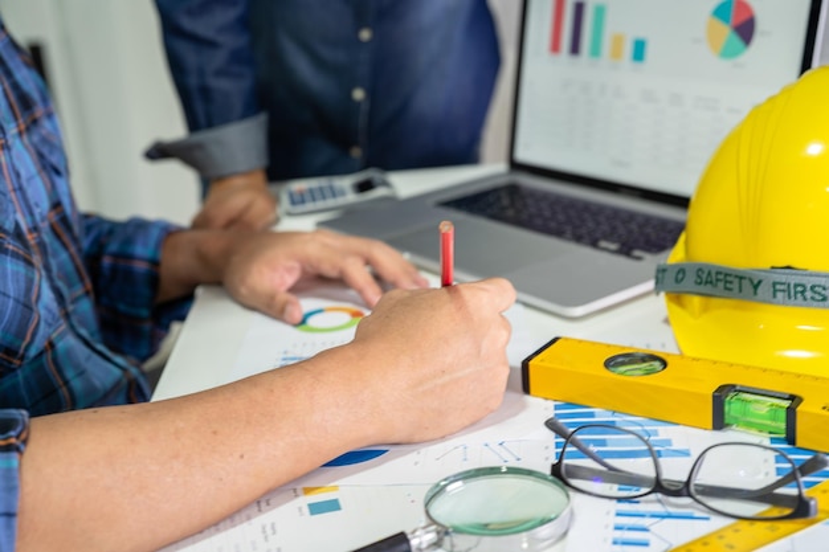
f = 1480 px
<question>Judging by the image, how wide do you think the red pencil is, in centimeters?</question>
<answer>Roughly 0.7 cm.</answer>
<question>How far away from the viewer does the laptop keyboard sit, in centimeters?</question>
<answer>Roughly 123.2 cm.</answer>
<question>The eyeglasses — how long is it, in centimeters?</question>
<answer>Roughly 14.9 cm.</answer>
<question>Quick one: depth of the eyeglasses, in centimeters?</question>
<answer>Roughly 85.4 cm.</answer>
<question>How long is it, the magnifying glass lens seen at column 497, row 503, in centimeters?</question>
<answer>Roughly 7.9 cm.</answer>
